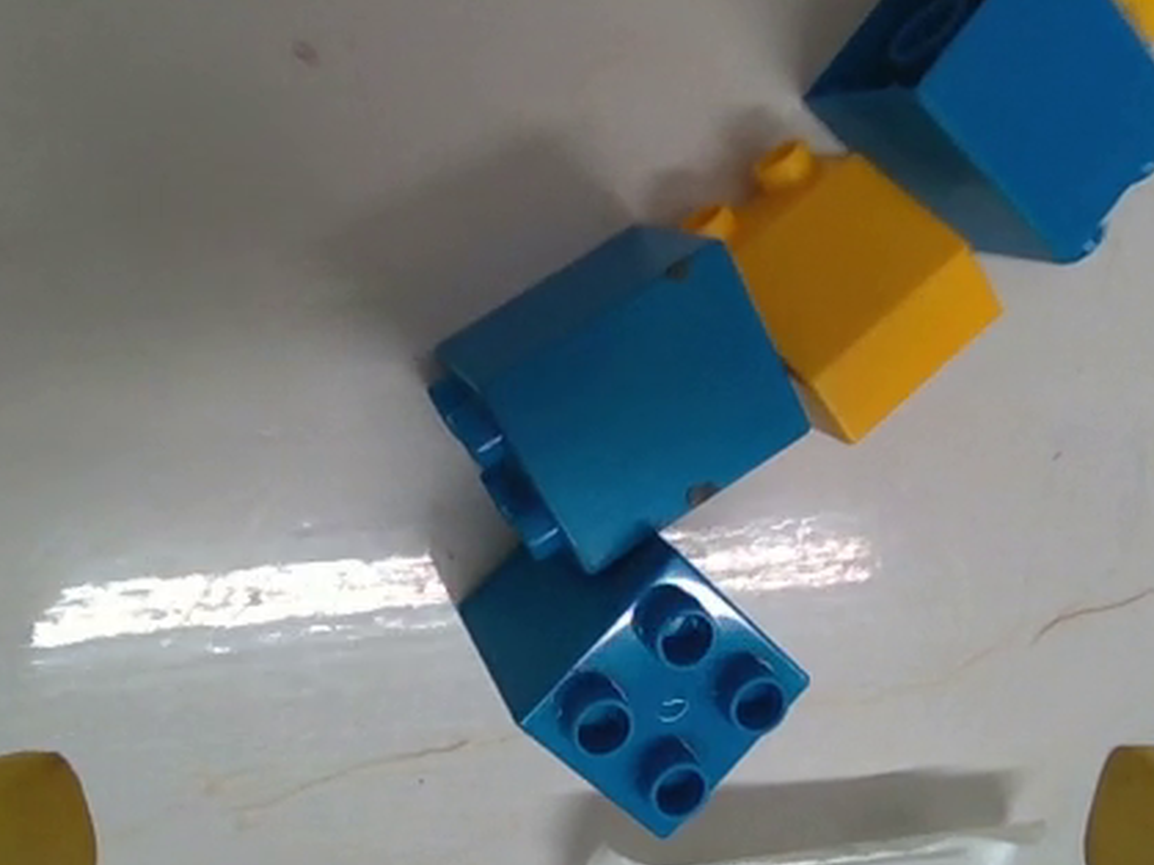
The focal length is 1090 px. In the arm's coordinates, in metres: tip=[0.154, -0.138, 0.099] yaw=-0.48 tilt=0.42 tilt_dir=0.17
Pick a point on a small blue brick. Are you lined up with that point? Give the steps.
Small blue brick: pixel (632, 668)
Spot straight below the gripper: (406, 528)
Gap right in the picture ~ 0.023 m
Gap up in the picture ~ -0.011 m
Picture right, in the arm's axes = (cos(yaw), sin(yaw)) = (cos(-0.48), sin(-0.48)) = (0.887, -0.462)
Picture up, in the arm's axes = (-sin(yaw), cos(yaw)) = (0.462, 0.887)
Move = gap right * picture right + gap up * picture up = 0.023 * (0.887, -0.462) + (-0.011) * (0.462, 0.887) = (0.015, -0.020) m
Goal = tip + move = (0.154, -0.138) + (0.015, -0.020) = (0.169, -0.158) m
Length of the move = sqrt(0.015**2 + (-0.020)**2) = 0.025 m
Lined up (within 0.02 m)? 0.025 >= 0.02, so no
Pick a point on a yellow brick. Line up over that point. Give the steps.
Yellow brick: pixel (871, 293)
Spot straight below the gripper: (406, 528)
Gap right in the picture ~ 0.062 m
Gap up in the picture ~ 0.037 m
Picture right, in the arm's axes = (cos(yaw), sin(yaw)) = (cos(-0.48), sin(-0.48)) = (0.887, -0.462)
Picture up, in the arm's axes = (-sin(yaw), cos(yaw)) = (0.462, 0.887)
Move = gap right * picture right + gap up * picture up = 0.062 * (0.887, -0.462) + 0.037 * (0.462, 0.887) = (0.072, 0.004) m
Goal = tip + move = (0.154, -0.138) + (0.072, 0.004) = (0.226, -0.134) m
Length of the move = sqrt(0.072**2 + 0.004**2) = 0.072 m
Lined up to begin with (within 0.02 m)? 0.072 >= 0.02, so no
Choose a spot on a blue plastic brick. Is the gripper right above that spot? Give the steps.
Blue plastic brick: pixel (998, 86)
Spot straight below the gripper: (406, 528)
Gap right in the picture ~ 0.079 m
Gap up in the picture ~ 0.065 m
Picture right, in the arm's axes = (cos(yaw), sin(yaw)) = (cos(-0.48), sin(-0.48)) = (0.887, -0.462)
Picture up, in the arm's axes = (-sin(yaw), cos(yaw)) = (0.462, 0.887)
Move = gap right * picture right + gap up * picture up = 0.079 * (0.887, -0.462) + 0.065 * (0.462, 0.887) = (0.100, 0.021) m
Goal = tip + move = (0.154, -0.138) + (0.100, 0.021) = (0.254, -0.117) m
Length of the move = sqrt(0.100**2 + 0.021**2) = 0.102 m
Lined up (within 0.02 m)? 0.102 >= 0.02, so no
